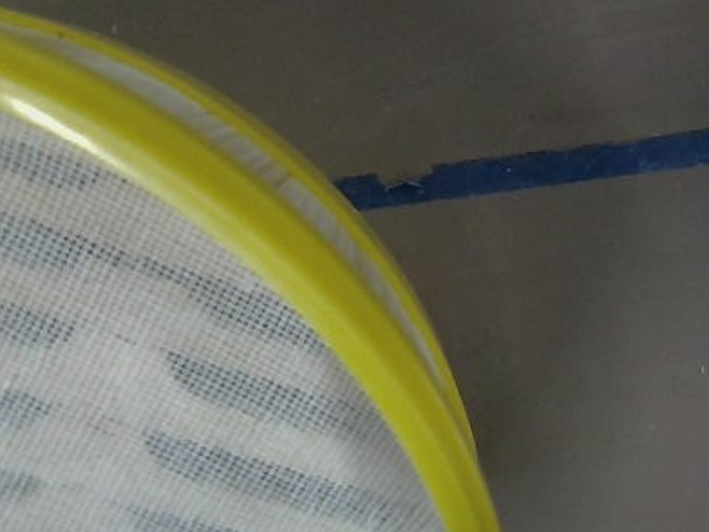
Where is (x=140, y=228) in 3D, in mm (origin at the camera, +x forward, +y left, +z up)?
(147, 36, 6)

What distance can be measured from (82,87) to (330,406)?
2.71 inches

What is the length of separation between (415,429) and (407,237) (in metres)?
0.137

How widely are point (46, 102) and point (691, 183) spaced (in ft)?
0.627

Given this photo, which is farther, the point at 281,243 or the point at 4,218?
the point at 4,218

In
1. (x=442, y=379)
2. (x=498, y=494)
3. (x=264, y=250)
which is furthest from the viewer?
(x=498, y=494)

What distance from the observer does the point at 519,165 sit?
0.243m

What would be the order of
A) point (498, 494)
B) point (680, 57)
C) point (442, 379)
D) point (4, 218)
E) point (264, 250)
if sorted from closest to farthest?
1. point (264, 250)
2. point (442, 379)
3. point (4, 218)
4. point (680, 57)
5. point (498, 494)

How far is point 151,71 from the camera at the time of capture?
0.124 meters

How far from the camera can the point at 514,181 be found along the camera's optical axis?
244 millimetres

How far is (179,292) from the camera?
14.9 cm

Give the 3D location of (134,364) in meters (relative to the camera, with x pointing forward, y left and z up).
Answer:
(0.154, 0.039, -0.018)

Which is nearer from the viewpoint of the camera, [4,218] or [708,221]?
[4,218]

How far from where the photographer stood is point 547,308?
249mm

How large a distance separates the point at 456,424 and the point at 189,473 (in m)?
0.062

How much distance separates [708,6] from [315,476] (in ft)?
0.568

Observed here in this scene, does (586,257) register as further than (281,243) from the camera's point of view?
Yes

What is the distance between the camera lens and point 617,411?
0.831ft

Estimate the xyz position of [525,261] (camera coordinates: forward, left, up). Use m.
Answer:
(0.247, -0.051, 0.001)

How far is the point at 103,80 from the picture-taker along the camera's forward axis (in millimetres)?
109

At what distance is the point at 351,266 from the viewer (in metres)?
0.113

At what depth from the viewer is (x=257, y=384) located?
15.1 centimetres

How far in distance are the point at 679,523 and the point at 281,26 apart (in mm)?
194
